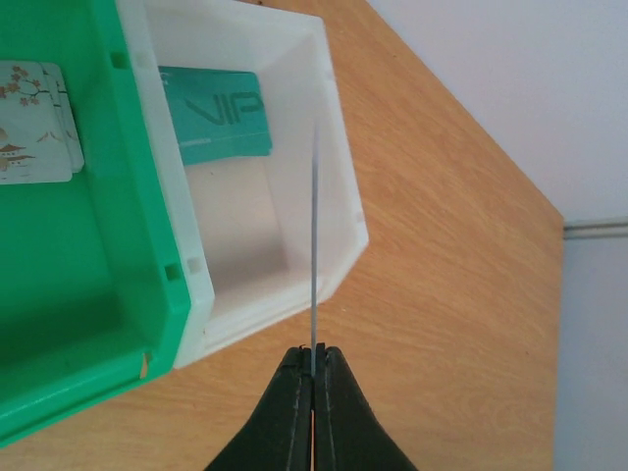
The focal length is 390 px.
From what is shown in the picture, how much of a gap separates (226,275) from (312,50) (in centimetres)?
15.4

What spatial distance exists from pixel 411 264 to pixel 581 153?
0.338m

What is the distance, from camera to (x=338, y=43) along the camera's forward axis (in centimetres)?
35.6

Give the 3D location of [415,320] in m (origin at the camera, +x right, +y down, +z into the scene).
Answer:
(0.109, 0.091, 0.399)

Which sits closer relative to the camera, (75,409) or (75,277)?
(75,409)

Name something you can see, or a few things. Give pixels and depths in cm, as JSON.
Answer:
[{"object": "teal card", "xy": [216, 116], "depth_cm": 24.7}, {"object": "green bin", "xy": [99, 294], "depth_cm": 21.0}]

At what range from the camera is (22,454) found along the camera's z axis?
0.186m

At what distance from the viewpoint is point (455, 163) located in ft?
1.572

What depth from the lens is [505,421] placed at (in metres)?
0.511

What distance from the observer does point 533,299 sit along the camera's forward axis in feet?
1.979

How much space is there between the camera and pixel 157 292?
167 millimetres

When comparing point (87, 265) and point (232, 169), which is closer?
point (87, 265)

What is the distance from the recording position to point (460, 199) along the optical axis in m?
0.479

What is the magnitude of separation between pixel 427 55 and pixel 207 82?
0.969ft

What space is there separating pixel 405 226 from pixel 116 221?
28.9 centimetres

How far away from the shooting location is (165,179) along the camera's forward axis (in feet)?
0.536

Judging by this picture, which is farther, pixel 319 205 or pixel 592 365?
pixel 592 365

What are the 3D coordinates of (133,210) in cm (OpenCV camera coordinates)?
(-7.7, -1.0, 16.7)
